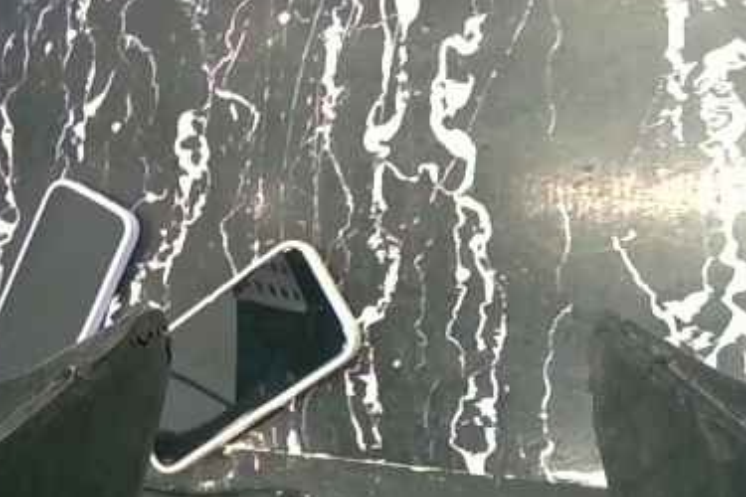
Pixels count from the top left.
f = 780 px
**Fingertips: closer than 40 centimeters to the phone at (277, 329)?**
yep

